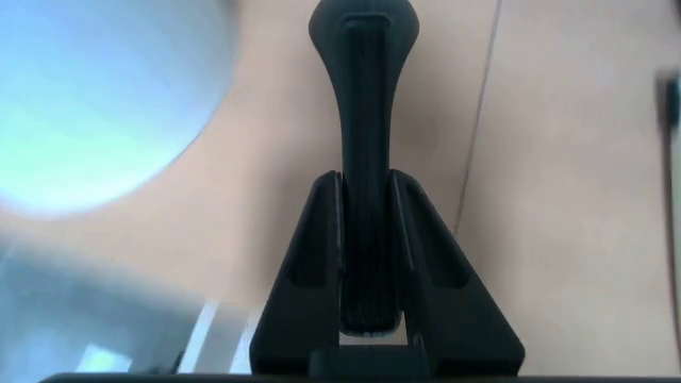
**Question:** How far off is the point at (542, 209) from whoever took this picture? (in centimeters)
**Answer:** 15.3

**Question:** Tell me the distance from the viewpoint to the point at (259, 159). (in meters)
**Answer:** 0.174

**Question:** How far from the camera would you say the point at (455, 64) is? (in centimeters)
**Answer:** 18.4

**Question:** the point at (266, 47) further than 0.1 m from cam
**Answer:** yes

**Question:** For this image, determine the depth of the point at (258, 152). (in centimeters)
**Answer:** 17.6

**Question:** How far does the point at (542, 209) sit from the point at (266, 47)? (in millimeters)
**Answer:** 165

